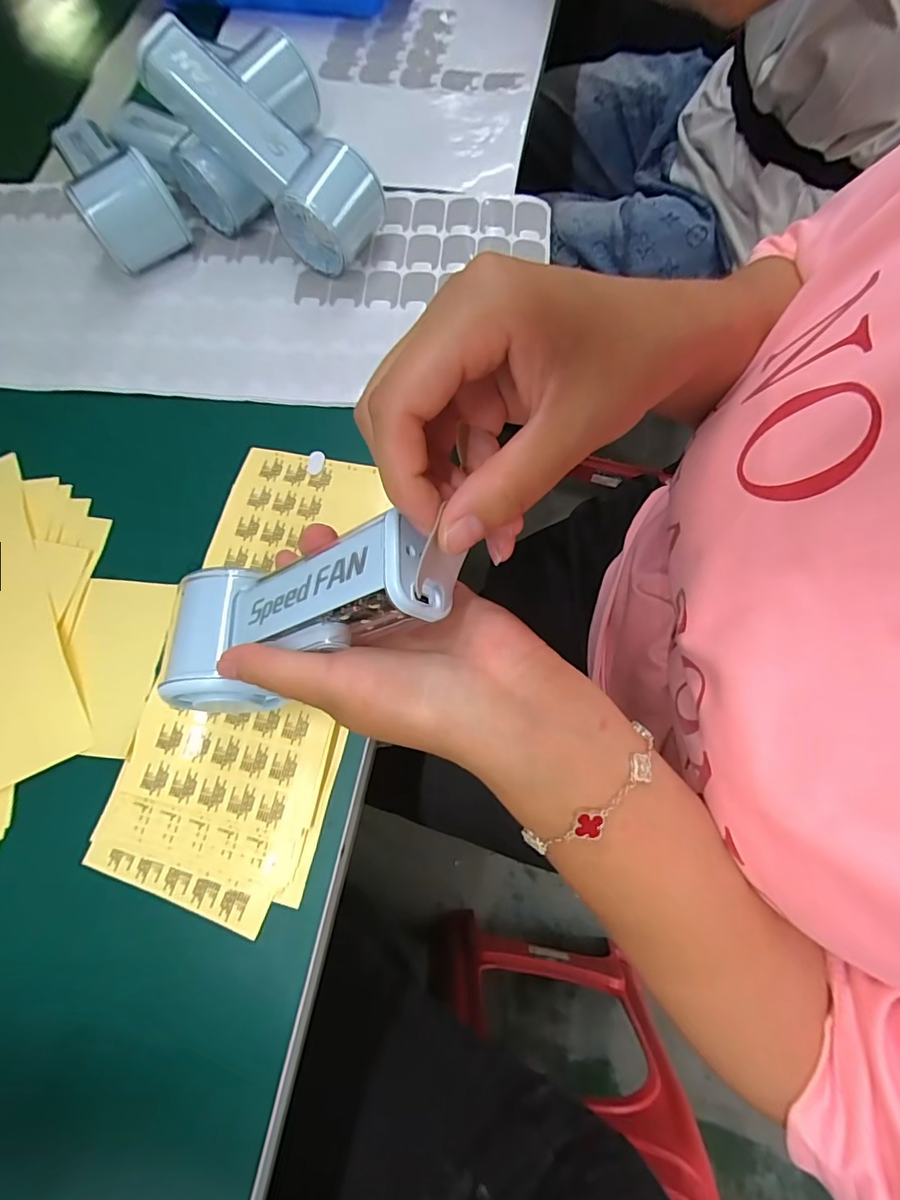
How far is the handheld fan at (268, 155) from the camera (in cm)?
33.3
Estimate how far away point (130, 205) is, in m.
0.342
